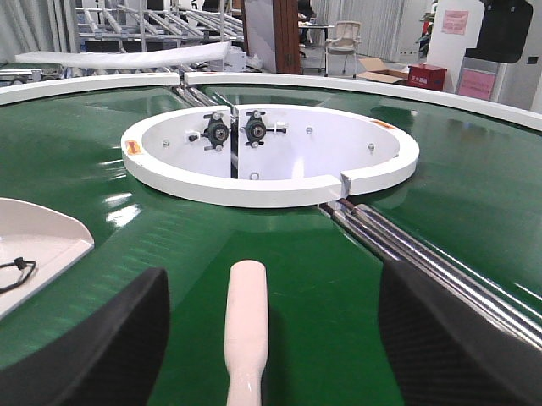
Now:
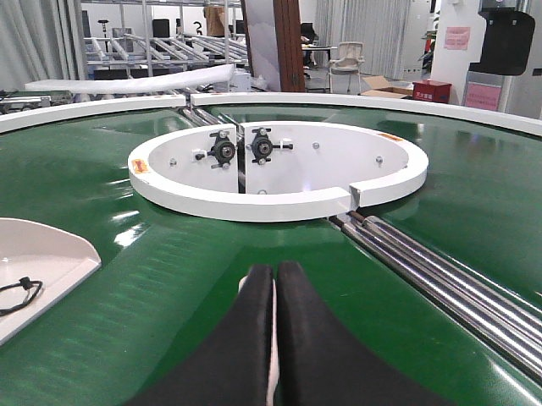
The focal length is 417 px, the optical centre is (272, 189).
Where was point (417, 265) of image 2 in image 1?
[402, 254]
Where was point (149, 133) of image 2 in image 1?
[142, 111]
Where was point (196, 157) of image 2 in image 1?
[190, 139]
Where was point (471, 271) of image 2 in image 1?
[455, 261]
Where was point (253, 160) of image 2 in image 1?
[246, 143]
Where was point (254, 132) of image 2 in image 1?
[248, 115]
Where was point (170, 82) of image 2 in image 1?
[164, 58]
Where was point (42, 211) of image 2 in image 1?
[35, 190]
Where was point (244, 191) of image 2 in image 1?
[236, 174]
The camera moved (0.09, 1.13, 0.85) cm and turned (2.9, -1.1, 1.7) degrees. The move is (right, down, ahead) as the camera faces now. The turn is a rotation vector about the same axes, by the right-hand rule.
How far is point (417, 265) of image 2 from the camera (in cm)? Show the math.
Match in image 1: (402, 254)
Lens distortion: small
Without the rotation = (402, 254) rotated by (-2.9, 1.1, -1.7) degrees = (414, 272)
Parallax in y = 272 − 265 = 7 px, too small to triangulate
Depth by eye ≈ 56.4 cm
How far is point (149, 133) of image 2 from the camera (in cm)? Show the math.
Match in image 1: (142, 111)
Lens distortion: small
Without the rotation = (142, 111) rotated by (-2.9, 1.1, -1.7) degrees = (150, 137)
Parallax in y = 137 − 133 = 4 px, too small to triangulate
Depth by eye ≈ 121.9 cm
